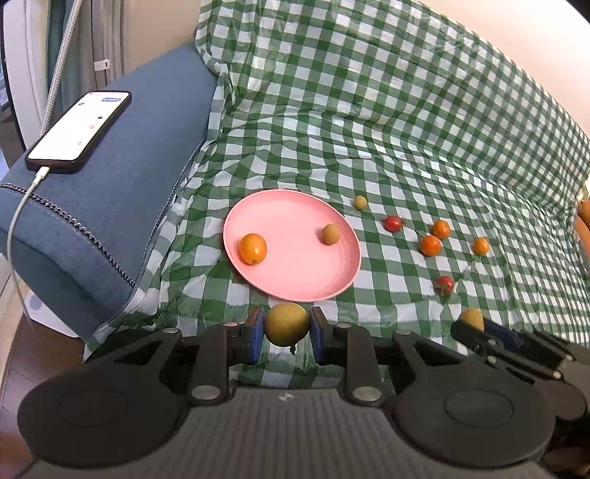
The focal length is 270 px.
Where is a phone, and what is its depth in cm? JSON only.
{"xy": [79, 130], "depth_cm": 21.3}
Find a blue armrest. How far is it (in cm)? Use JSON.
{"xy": [111, 184], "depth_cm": 23.0}
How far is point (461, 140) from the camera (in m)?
0.702
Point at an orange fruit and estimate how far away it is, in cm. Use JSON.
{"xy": [253, 249], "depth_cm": 35.5}
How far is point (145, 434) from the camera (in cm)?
4.1
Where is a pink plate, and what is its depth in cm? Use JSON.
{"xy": [295, 273], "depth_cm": 37.7}
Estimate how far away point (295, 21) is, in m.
0.513
